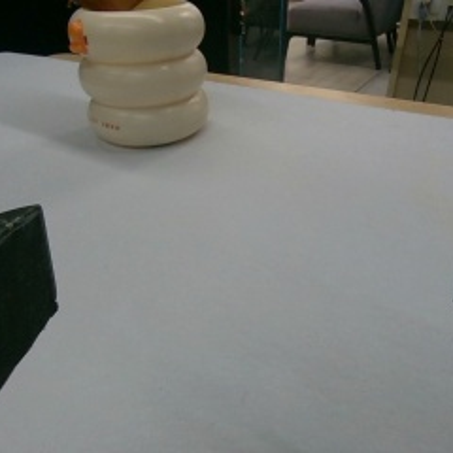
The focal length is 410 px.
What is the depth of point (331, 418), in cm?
14.3
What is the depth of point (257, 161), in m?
0.31
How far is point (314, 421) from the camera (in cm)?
14.2
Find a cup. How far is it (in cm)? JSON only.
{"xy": [144, 74], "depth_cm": 29.9}
